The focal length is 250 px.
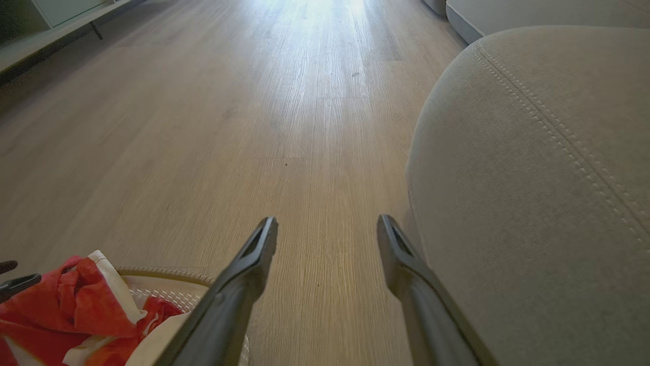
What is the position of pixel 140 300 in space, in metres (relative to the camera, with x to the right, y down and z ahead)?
(-0.242, 0.157, 0.324)

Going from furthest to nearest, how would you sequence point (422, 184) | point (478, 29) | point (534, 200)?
point (478, 29)
point (422, 184)
point (534, 200)

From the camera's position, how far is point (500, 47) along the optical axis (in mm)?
249

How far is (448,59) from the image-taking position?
995mm

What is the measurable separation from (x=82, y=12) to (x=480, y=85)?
1700 millimetres

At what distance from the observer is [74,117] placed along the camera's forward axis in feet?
2.830

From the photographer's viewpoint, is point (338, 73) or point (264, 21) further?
point (264, 21)

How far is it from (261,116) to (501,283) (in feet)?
2.451

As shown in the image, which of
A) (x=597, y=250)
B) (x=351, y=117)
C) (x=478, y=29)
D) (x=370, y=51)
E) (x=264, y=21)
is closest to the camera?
(x=597, y=250)

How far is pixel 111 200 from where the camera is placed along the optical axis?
59.4 centimetres

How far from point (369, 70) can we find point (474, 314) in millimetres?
921

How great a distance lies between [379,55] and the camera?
41.28 inches

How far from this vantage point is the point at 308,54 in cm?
109.3

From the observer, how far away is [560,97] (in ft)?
0.592

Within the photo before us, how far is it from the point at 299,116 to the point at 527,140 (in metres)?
0.663

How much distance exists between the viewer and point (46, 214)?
22.68 inches

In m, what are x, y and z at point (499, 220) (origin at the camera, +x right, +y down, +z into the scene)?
(0.142, 0.031, 0.201)

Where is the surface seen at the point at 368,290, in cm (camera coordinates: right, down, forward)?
(7.5, 18.5, 42.7)

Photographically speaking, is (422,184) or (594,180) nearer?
(594,180)

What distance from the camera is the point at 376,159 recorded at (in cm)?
63.9

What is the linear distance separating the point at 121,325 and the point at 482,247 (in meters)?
0.413

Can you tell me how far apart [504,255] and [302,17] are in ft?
5.382
